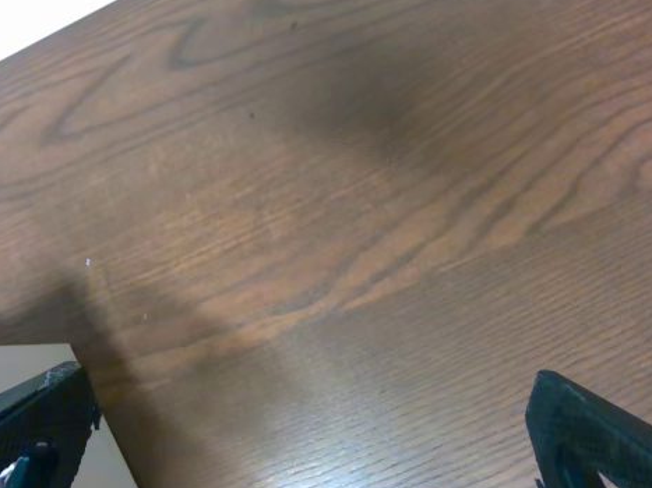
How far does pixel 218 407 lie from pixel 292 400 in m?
0.06

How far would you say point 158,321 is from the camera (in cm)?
35.2

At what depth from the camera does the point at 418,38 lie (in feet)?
1.18

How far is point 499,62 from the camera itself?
1.139 ft

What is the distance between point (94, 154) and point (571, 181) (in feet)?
1.26

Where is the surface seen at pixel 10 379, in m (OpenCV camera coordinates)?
(-0.205, 0.089, 0.284)

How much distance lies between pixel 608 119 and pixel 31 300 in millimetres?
473

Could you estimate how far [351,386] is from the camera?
1.056 feet

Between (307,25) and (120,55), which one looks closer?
(307,25)

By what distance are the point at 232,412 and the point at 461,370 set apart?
6.54 inches

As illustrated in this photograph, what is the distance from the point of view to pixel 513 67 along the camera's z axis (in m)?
0.34

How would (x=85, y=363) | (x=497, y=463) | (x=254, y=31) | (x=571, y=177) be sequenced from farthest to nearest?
(x=254, y=31)
(x=85, y=363)
(x=571, y=177)
(x=497, y=463)

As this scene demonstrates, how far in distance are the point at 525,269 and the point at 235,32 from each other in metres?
0.30

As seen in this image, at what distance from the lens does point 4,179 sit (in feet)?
1.30

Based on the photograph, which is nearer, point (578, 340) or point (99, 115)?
point (578, 340)

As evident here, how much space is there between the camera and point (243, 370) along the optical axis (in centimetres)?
33.5

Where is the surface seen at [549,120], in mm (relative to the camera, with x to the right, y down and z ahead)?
(161, -90, 333)

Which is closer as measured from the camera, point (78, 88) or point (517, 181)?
point (517, 181)

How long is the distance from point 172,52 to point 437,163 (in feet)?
0.82

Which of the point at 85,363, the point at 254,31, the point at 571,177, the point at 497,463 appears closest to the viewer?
the point at 497,463

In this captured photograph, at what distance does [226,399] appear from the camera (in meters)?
0.33

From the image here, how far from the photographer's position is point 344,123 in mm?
357

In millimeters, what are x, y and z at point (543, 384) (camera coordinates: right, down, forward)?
(43, 28, 92)
